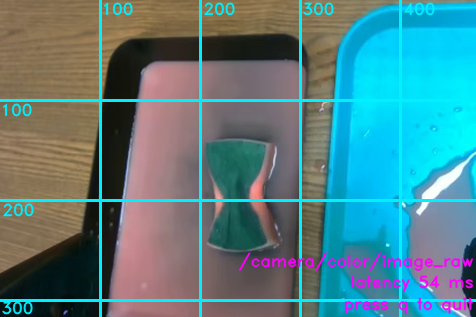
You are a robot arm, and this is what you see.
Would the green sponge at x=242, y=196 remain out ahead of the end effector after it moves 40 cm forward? No.
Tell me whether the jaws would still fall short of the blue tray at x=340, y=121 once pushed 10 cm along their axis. Yes.
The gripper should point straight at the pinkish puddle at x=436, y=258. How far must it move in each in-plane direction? 11.8 cm right, then 14.5 cm down.
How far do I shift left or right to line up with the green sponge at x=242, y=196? 3.1 cm left.
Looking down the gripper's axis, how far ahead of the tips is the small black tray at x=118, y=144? 23.3 cm.
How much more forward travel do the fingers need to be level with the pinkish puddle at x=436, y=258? 13.7 cm.
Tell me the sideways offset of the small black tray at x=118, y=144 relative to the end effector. 15.3 cm left.
